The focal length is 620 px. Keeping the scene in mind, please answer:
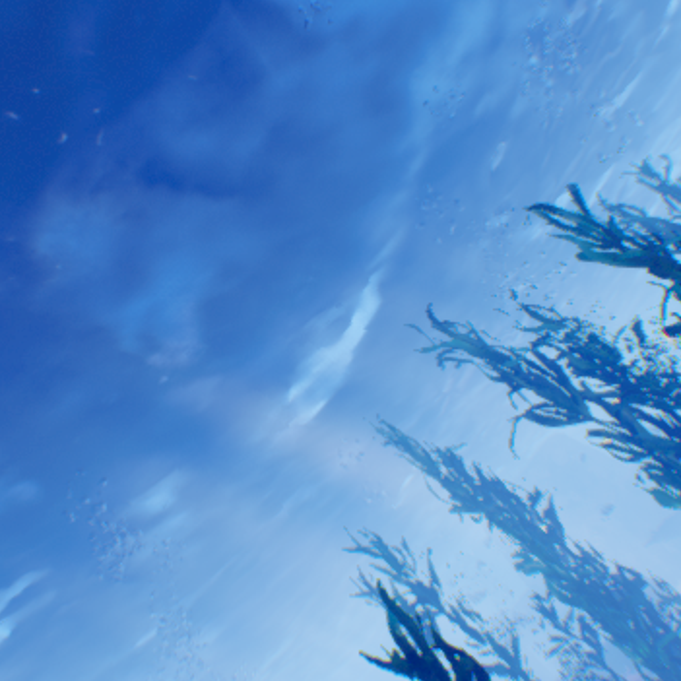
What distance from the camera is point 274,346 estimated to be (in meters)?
14.7

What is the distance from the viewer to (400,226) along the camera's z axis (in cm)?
1541

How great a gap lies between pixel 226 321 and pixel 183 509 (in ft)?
21.9

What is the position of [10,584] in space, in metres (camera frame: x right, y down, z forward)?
(-7.26, 5.33, 13.13)

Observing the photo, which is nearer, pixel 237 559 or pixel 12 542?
pixel 12 542

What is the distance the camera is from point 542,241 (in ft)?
77.4

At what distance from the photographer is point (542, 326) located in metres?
7.73

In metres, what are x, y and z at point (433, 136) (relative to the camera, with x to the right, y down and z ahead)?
(2.00, -4.57, 13.93)

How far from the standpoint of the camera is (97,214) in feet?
28.6

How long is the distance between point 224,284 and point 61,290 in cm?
345

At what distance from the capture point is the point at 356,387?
782 inches

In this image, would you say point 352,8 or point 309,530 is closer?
point 352,8

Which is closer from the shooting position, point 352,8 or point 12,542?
point 352,8

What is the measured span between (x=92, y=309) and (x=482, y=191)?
454 inches

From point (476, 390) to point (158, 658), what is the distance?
17.8 meters

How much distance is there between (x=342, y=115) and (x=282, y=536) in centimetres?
1734

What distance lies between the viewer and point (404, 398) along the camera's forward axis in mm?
23858

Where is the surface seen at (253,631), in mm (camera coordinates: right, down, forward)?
(-4284, 13616, 29758)

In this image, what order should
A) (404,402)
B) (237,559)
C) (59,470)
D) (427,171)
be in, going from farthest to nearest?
(404,402) → (237,559) → (427,171) → (59,470)

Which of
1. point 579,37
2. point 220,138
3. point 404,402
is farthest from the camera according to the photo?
point 404,402

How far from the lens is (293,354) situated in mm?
15655

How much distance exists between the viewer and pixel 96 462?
12564mm

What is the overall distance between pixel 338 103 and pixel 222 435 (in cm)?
866
